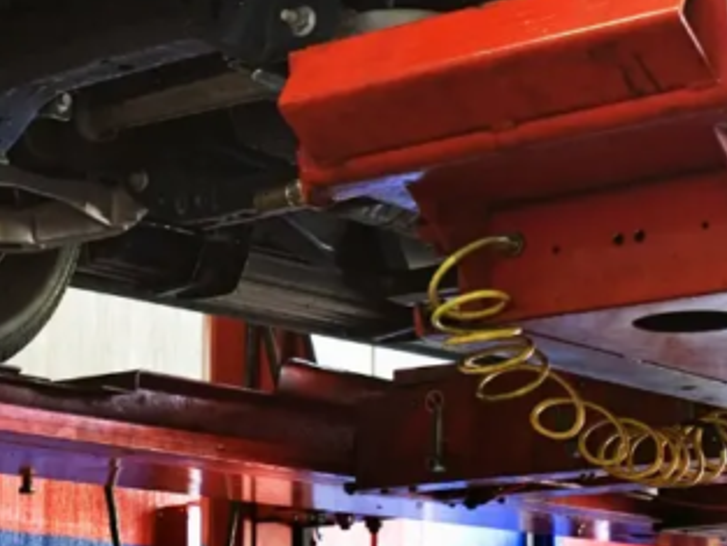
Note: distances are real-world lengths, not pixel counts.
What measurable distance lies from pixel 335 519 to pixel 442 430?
0.80 metres

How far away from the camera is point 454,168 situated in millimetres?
1711

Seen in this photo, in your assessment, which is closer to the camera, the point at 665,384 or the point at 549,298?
the point at 549,298

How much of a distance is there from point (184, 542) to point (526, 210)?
3395mm

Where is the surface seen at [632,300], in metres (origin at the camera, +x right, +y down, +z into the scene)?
(0.26, 0.03, 1.76)

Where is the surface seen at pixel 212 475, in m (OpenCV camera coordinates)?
(-0.25, 0.33, 2.96)

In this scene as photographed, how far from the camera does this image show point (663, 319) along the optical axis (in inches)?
73.1

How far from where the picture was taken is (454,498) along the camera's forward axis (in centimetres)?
316

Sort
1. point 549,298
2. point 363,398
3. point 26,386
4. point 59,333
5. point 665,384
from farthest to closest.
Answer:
1. point 59,333
2. point 363,398
3. point 26,386
4. point 665,384
5. point 549,298

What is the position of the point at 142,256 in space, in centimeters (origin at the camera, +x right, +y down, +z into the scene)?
(-40, -3, 325)

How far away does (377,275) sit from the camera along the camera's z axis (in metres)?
3.55

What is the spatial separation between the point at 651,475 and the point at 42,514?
2.51 m

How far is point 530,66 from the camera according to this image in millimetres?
1599

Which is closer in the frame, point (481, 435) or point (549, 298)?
point (549, 298)

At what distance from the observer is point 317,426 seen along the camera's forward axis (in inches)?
122

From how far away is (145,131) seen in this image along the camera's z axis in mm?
2919

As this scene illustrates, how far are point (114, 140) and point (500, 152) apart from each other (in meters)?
1.32

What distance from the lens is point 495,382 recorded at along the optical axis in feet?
8.99

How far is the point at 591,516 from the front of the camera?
3.49 metres

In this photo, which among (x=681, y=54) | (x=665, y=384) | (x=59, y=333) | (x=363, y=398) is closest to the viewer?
(x=681, y=54)

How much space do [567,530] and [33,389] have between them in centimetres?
140

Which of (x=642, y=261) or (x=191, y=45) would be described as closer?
(x=642, y=261)

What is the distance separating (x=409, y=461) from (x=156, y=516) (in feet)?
7.30
